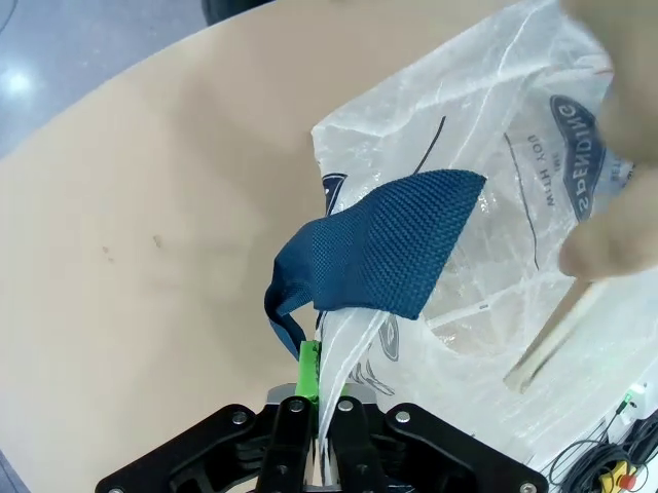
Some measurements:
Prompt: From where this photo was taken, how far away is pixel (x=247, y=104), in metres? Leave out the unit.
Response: 0.353

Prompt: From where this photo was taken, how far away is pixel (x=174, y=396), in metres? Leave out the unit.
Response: 0.339

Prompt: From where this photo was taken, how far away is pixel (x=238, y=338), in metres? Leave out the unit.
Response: 0.350

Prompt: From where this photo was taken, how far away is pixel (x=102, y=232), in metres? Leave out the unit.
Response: 0.331

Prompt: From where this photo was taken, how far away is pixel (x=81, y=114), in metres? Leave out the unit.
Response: 0.326

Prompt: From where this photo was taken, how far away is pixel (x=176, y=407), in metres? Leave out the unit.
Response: 0.339

